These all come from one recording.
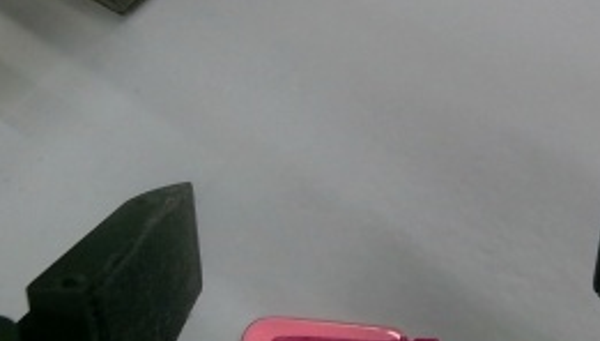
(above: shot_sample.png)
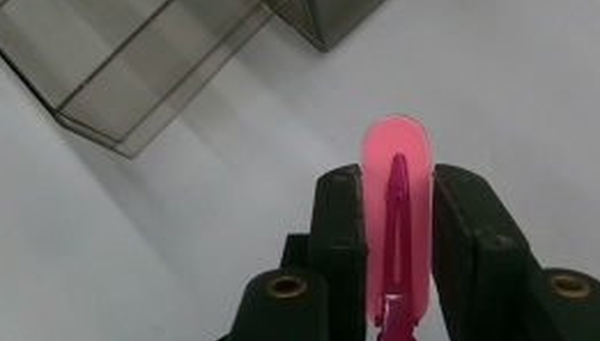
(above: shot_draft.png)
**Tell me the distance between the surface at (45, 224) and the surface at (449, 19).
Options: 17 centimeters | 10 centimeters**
17 centimeters

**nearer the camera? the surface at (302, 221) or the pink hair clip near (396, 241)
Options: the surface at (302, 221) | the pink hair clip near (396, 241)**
the pink hair clip near (396, 241)

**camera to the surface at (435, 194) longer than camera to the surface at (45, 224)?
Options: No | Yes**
No

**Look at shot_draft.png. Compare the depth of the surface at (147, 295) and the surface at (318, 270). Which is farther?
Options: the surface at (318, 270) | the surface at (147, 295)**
the surface at (147, 295)

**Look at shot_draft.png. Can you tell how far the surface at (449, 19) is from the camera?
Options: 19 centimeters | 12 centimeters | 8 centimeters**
19 centimeters

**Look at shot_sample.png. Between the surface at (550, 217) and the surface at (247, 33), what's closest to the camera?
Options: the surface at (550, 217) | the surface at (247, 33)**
the surface at (550, 217)

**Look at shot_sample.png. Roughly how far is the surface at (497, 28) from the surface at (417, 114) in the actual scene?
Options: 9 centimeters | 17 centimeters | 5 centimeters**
5 centimeters

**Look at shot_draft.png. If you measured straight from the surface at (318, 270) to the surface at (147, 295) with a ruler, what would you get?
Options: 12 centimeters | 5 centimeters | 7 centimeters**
12 centimeters

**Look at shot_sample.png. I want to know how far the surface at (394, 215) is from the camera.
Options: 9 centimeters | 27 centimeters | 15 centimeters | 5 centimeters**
15 centimeters

